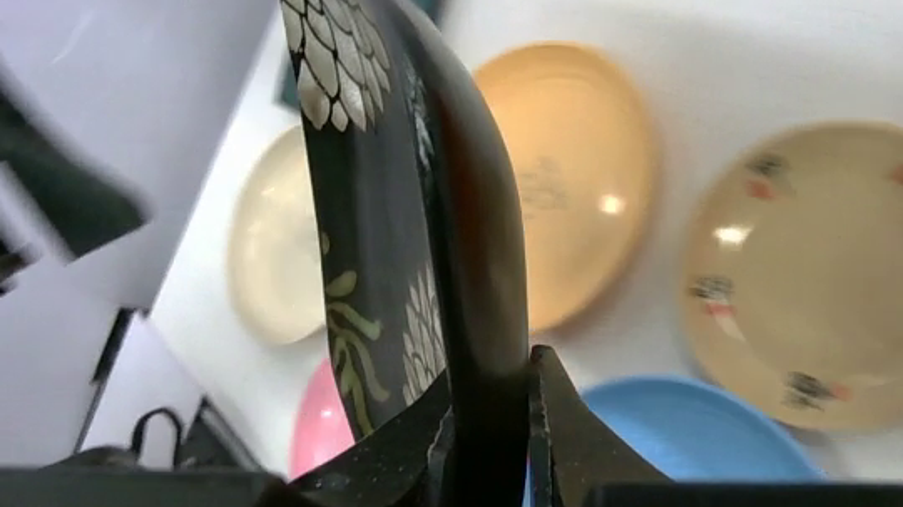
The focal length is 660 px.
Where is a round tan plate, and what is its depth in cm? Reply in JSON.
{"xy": [820, 293], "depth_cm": 32.6}
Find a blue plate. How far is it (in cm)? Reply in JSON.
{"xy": [693, 429], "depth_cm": 34.9}
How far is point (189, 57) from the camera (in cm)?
69.8
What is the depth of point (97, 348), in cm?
76.0
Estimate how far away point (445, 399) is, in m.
0.11
